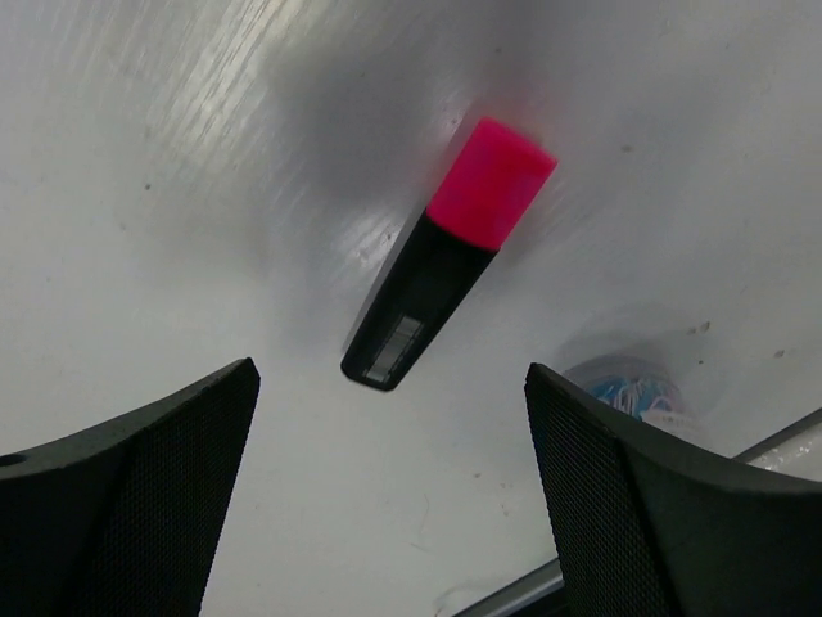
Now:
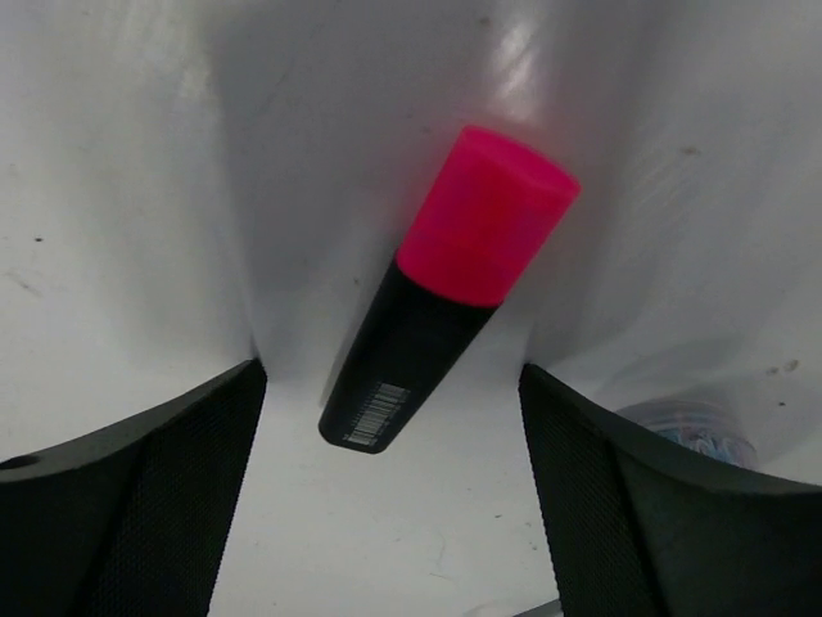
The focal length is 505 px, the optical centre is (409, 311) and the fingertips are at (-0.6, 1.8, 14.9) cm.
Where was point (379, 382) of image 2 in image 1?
[401, 315]
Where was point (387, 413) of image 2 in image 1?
[402, 347]
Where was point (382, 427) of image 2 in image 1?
[396, 362]
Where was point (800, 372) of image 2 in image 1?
[712, 332]
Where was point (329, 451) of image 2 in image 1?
[347, 389]
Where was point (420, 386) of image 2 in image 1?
[432, 321]
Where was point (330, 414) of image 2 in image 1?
[355, 350]
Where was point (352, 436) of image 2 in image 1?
[370, 371]
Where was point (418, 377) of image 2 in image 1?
[433, 310]
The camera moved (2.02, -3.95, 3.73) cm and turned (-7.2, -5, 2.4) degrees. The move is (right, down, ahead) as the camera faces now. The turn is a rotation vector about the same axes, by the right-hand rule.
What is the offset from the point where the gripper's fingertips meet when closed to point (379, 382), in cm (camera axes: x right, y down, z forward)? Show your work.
In image 1: (401, 315)
Lens distortion: small
Corrected for the turn = (401, 315) rotated by (7.2, 5, -2.4) degrees = (444, 251)
Shift in y = 251 − 382 = -131 px
Pixels from centre = 251 − 311 = -60 px
Depth = (focal length × move down − pixels from centre × move ahead) ÷ shift = (505 × (-3.95) − (-60) × 3.73) ÷ (-131) = (-1994.75 − (-223.8)) ÷ (-131) = -1770.95 ÷ (-131) = 13.5 cm
Right of the camera = (x − centre x) × depth ÷ focal length = (379 − 409) × 13.5 ÷ 505 = -0.8 cm
Down from the camera = (y − centre y) × depth ÷ focal length = (382 − 311) × 13.5 ÷ 505 = 1.9 cm
From the fingertips = (right, down, depth) − fingertips = (-0.8, 1.9, 13.5) − (-0.6, 1.8, 14.9) = (-0.2, 0.1, -1.4) cm
Would the fingertips close on that exact spot? maybe
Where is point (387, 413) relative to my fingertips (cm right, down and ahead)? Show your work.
In image 1: (402, 347)
Lens distortion: small
Corrected for the turn = (402, 347) rotated by (7.2, 5, -2.4) degrees = (446, 283)
Shift in y = 283 − 413 = -130 px
Pixels from centre = 283 − 311 = -28 px
Depth = (focal length × move down − pixels from centre × move ahead) ÷ shift = (505 × (-3.95) − (-28) × 3.73) ÷ (-130) = (-1994.75 − (-104.44)) ÷ (-130) = -1890.31 ÷ (-130) = 14.5 cm
Right of the camera = (x − centre x) × depth ÷ focal length = (387 − 409) × 14.5 ÷ 505 = -0.6 cm
Down from the camera = (y − centre y) × depth ÷ focal length = (413 − 311) × 14.5 ÷ 505 = 2.9 cm
From the fingertips = (right, down, depth) − fingertips = (-0.6, 2.9, 14.5) − (-0.6, 1.8, 14.9) = (0.0, 1.1, -0.4) cm
Would the fingertips close on that exact spot? yes
